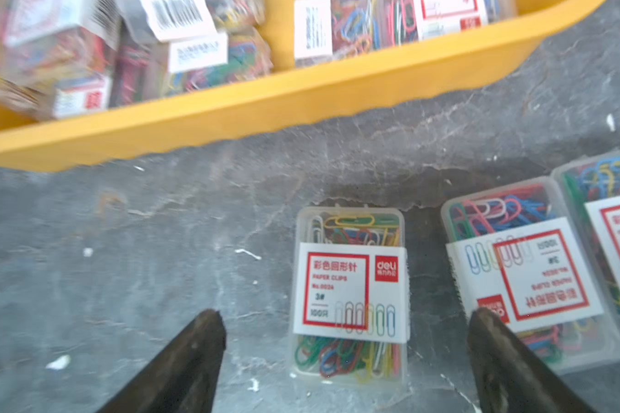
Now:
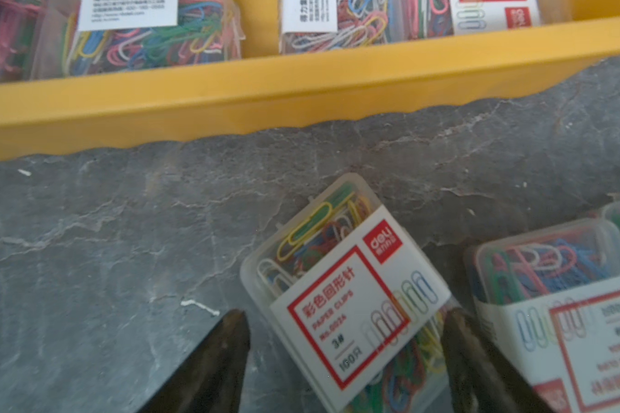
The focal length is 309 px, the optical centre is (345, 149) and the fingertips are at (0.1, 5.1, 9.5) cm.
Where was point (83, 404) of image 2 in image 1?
[177, 315]
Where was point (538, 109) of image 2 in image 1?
[508, 96]
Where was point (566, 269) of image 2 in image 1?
[513, 217]
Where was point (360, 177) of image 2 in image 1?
[358, 159]
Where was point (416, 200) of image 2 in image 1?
[403, 174]
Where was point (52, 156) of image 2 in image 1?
[155, 156]
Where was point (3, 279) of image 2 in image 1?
[130, 236]
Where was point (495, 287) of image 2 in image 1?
[453, 231]
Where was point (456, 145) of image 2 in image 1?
[435, 130]
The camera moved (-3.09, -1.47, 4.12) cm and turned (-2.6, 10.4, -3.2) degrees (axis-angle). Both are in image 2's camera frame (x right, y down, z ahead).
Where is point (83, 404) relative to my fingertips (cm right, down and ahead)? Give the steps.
Same point in image 1: (177, 315)
Lens distortion: small
Corrected for the turn = (177, 315) rotated by (2.6, -10.4, 3.2) degrees = (91, 305)
Shift in y = 305 - 404 = -99 px
Pixels from centre = 305 - 149 = 156 px
Depth = (focal length × move down - pixels from centre × move ahead) / shift = (309 × (-1.47) - 156 × 4.12) / (-99) = (-454.23 - 642.72) / (-99) = -1096.95 / (-99) = 11.1 cm
Right of the camera ≈ -9.5 cm
Down from the camera ≈ 8.6 cm
Offset = (right, down, depth) - fingertips = (-9.5, 8.6, 11.1) - (0.1, 5.1, 9.5) = (-9.6, 3.5, 1.6) cm
Between the fingers? no
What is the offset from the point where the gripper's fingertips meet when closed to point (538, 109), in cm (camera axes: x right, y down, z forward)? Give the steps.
Same point in image 1: (508, 96)
Lens distortion: small
Corrected for the turn = (508, 96) rotated by (2.6, -10.4, 3.2) degrees = (446, 93)
Shift in x = 446 - 538 = -92 px
Pixels from centre = 446 - 345 = 101 px
Depth = (focal length × move right - pixels from centre × move ahead) / shift = (309 × (-3.09) - 101 × 4.12) / (-92) = (-954.81 - 416.12) / (-92) = -1370.93 / (-92) = 14.9 cm
Right of the camera = (x - centre x) × depth / focal length = (538 - 345) × 14.9 / 309 = 9.3 cm
Down from the camera = (y - centre y) × depth / focal length = (109 - 149) × 14.9 / 309 = -1.9 cm
Offset = (right, down, depth) - fingertips = (9.3, -1.9, 14.9) - (0.1, 5.1, 9.5) = (9.2, -7.0, 5.4) cm
Between the fingers? no
